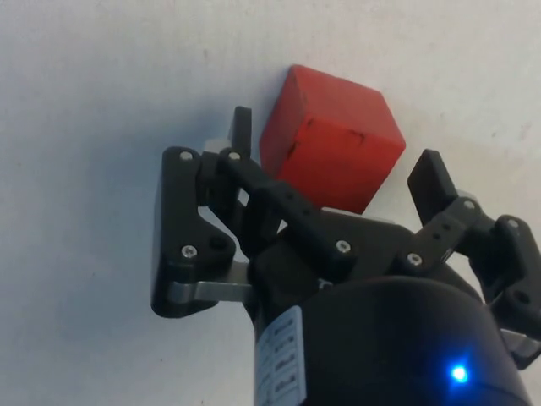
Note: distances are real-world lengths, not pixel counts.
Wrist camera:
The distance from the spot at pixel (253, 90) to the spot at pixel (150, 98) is 5.2 cm.
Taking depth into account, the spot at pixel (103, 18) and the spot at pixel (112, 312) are 21.0 cm apart.
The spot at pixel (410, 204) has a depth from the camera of 31.5 cm.
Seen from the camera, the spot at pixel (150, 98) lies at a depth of 25.9 cm.
